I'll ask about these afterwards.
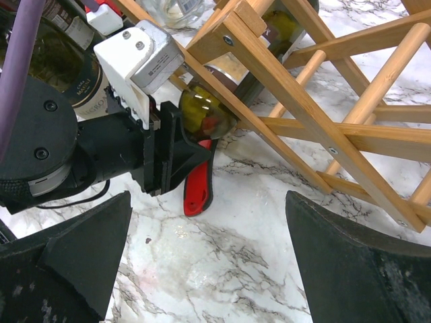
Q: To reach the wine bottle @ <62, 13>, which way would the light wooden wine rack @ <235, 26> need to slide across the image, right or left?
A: left
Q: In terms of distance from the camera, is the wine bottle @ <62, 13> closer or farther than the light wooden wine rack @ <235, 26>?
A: farther
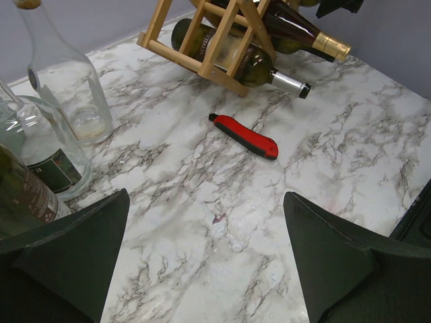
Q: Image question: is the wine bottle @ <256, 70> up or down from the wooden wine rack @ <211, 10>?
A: down
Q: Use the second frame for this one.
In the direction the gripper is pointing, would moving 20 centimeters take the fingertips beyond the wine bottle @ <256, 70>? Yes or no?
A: no
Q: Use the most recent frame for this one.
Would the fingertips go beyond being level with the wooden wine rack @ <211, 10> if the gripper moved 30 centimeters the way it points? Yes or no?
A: no
